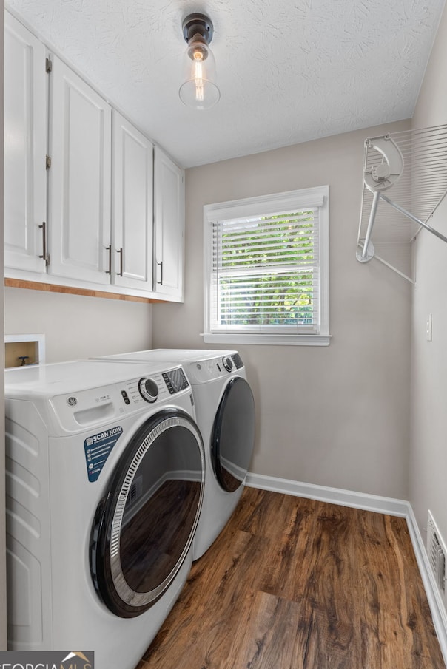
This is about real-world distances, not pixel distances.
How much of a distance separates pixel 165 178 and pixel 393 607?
8.64ft

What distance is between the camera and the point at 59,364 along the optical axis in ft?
5.00

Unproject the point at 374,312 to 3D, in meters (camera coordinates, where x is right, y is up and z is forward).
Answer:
(0.94, 0.14, 2.05)

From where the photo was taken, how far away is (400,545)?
174 centimetres

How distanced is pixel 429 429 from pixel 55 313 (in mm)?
1961

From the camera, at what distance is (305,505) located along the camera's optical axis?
7.01 feet

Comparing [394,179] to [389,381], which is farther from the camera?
[389,381]

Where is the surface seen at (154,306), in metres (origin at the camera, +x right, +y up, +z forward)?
(-0.56, 0.23, 2.70)

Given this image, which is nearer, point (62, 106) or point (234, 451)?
point (62, 106)

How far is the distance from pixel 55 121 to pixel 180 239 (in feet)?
3.82

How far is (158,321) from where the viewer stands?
2.70 metres

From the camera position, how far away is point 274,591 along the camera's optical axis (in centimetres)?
146

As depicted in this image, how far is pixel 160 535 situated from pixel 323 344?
58.8 inches

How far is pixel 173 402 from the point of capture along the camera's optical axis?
128cm

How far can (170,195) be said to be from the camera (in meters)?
2.36

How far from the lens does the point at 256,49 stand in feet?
4.78

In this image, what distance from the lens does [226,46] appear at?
1442 millimetres

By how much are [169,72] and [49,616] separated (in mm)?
2126

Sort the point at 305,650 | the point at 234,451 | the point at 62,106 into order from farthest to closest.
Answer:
the point at 234,451
the point at 62,106
the point at 305,650

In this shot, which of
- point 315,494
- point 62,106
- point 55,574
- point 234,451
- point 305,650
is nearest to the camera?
point 55,574

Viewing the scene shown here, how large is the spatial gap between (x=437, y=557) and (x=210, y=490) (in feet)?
3.18

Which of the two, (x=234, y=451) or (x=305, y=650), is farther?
(x=234, y=451)

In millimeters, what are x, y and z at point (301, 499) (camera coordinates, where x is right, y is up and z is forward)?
(519, -1095, 2207)
